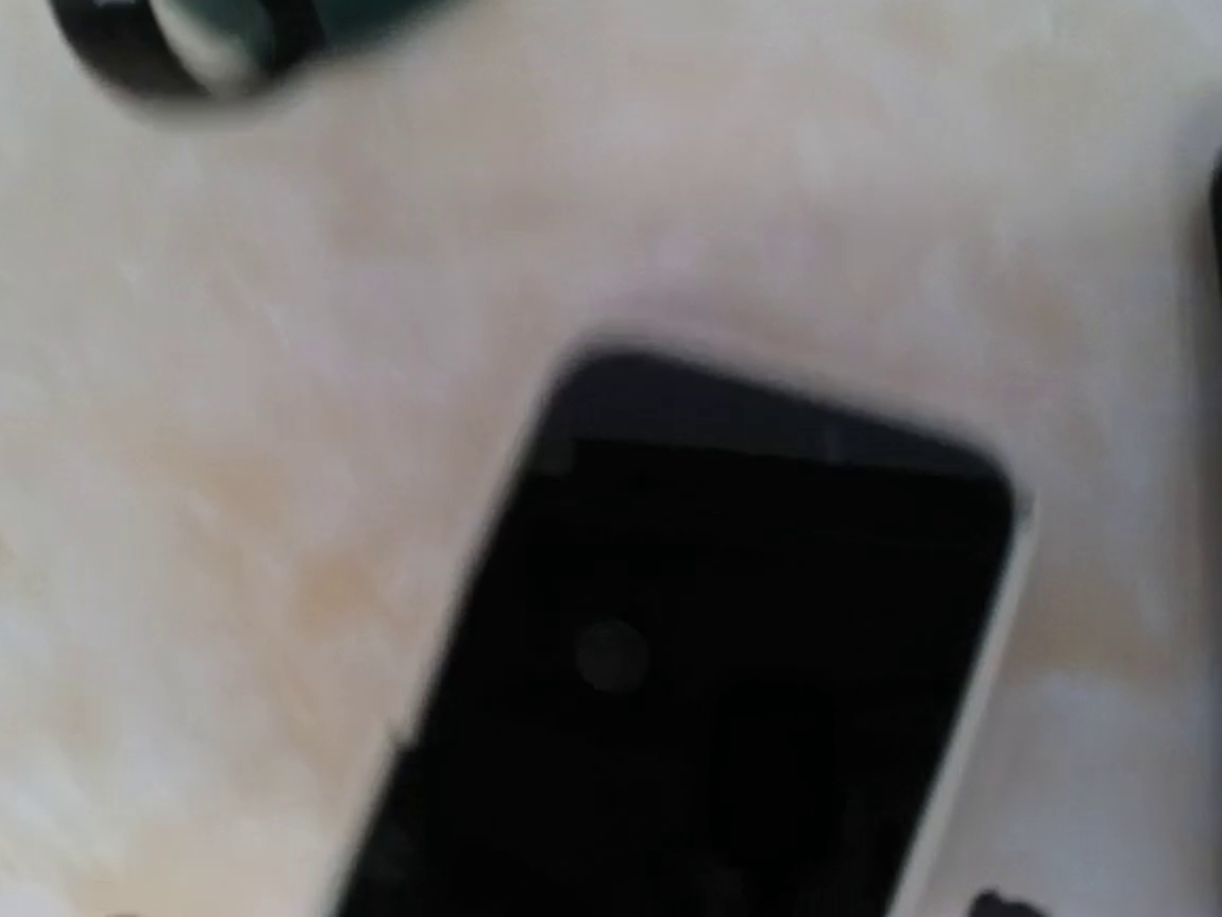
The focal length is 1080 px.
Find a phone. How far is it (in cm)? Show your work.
Position in the image: (713, 652)
Endpoints: (458, 619), (938, 768)
Apparent size = sqrt((938 - 458)^2 + (768 - 619)^2) = 503 px
Real size ≈ 7.3 cm
Distance from the camera = focal length * real size / apparent size = 1080 * 7.3 / 503 = 15.7 cm
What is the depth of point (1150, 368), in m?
0.154
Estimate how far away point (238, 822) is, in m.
0.158
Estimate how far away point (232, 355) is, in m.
0.185
